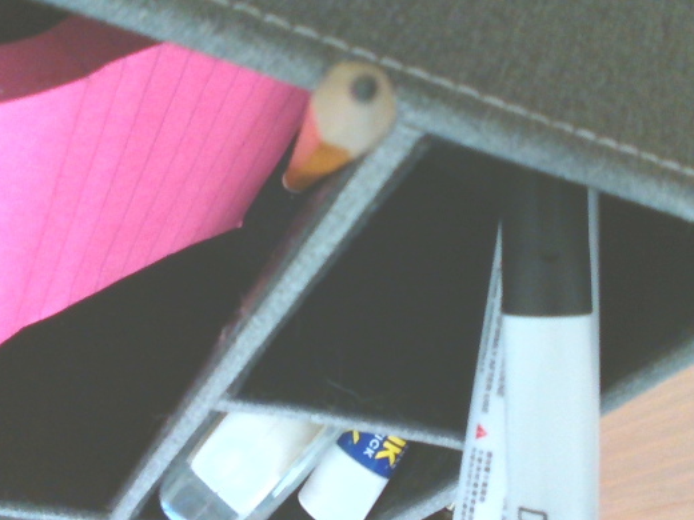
The extra depth of the surface at [95, 464] over the surface at [215, 18] is 15.5 centimeters.
Looking through the camera, the surface at [449, 131] is about 9.9 centimeters away.
In this image, the depth of the surface at [47, 500] is roughly 23.5 centimeters.
Of the surface at [274, 204] and the surface at [315, 424], nearest the camera position is the surface at [315, 424].
The camera sees the surface at [295, 511] at a depth of 25.7 centimeters.
The straight-line distance between the surface at [315, 424] and the surface at [274, 204] is 8.5 centimeters.
